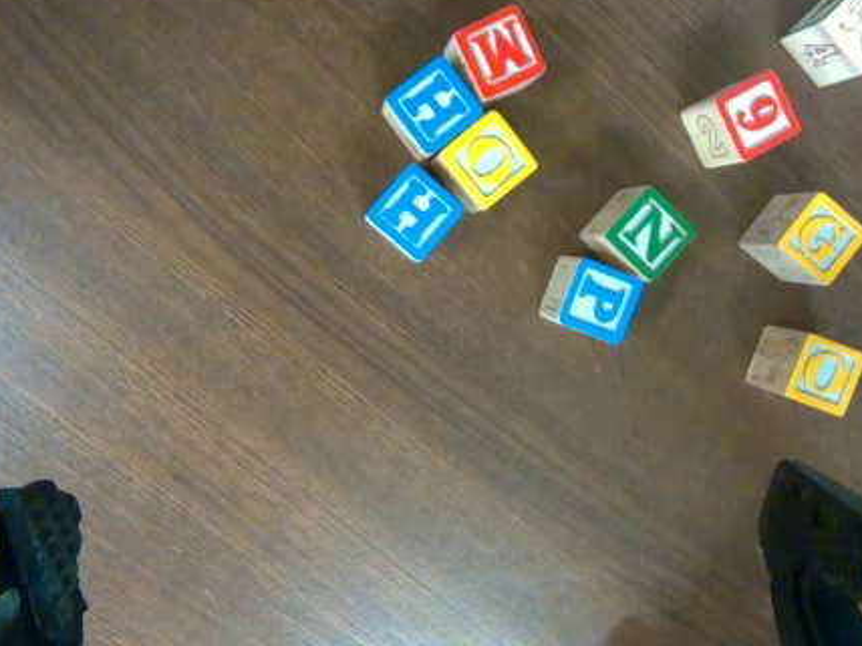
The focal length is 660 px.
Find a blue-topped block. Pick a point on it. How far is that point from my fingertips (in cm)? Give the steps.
Where the fingertips would meet: pixel (394, 517), depth ≈ 9.5 cm
Blue-topped block: pixel (432, 109), depth ≈ 26.9 cm
Forward = object depth - fingertip depth = 26.9 - 9.5 = 17.4 cm
Right of the fingertips ≈ 1.4 cm
Down from the fingertips ≈ -10.6 cm
Distance = √(forward² + right² + down²) = √(17.4² + 1.4² + (-10.6)²) = 20.4 cm
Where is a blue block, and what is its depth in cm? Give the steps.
Position in the image: (413, 214)
Opposite edges: (391, 242), (440, 185)
Apparent size = √((440 - 391)² + (242 - 185)²) = 75 px
Physical size ≈ 3.1 cm
Depth = focal length × physical size / apparent size = 660 × 3.1 / 75 = 27.3 cm
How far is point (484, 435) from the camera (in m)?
0.311
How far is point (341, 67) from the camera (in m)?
0.295
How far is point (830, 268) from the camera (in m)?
0.285
